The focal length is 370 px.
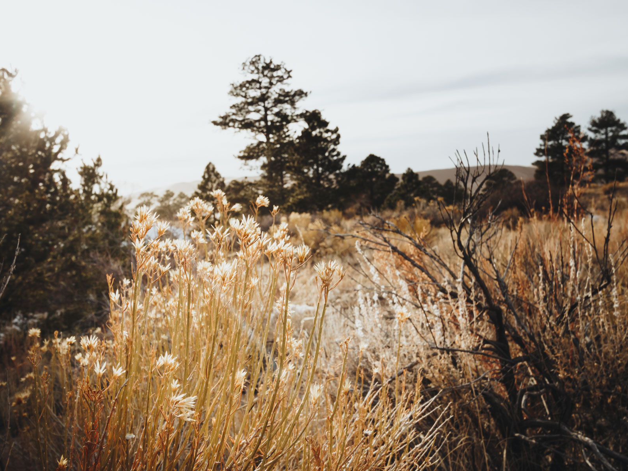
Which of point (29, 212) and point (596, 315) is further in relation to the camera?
point (29, 212)

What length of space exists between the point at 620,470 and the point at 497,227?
1.33 metres

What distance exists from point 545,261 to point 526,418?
1209mm

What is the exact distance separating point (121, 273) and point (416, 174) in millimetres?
19510

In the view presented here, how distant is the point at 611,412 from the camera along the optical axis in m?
2.02

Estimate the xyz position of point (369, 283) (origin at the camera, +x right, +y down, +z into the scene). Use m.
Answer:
(0.70, 0.61, 4.65)

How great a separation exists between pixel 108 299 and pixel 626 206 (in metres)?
10.1

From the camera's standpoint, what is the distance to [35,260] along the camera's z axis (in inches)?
185

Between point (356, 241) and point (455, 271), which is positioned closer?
point (356, 241)

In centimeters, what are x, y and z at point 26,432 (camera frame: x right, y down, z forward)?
(-120, 83, 156)

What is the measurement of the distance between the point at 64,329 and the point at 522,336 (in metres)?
5.09

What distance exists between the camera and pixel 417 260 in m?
2.86

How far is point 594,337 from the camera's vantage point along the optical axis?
210 cm

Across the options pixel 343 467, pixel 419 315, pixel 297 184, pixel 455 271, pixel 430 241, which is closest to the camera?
pixel 343 467

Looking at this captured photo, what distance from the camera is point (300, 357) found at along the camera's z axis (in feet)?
3.36

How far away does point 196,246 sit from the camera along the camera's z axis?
54.5 inches

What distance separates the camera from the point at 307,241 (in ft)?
24.2

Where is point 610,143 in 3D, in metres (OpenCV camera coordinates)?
(22.98, -7.13, 28.11)

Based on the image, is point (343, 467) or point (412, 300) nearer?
point (343, 467)

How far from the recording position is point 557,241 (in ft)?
10.5

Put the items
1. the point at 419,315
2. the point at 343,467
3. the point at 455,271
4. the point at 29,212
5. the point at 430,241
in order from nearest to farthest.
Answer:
the point at 343,467
the point at 419,315
the point at 455,271
the point at 29,212
the point at 430,241

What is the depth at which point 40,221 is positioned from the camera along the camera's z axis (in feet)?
16.8

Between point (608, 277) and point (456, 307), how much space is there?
890 mm
